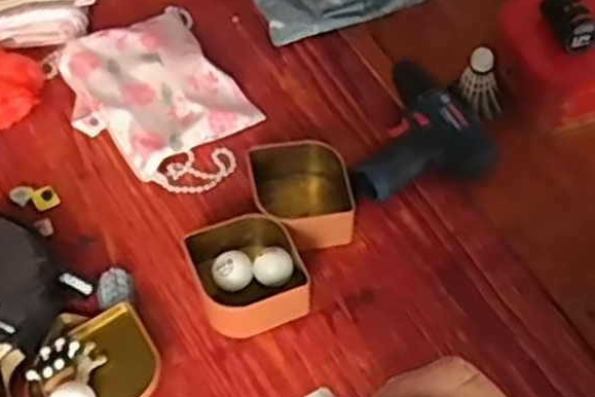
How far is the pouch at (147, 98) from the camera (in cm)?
92.6
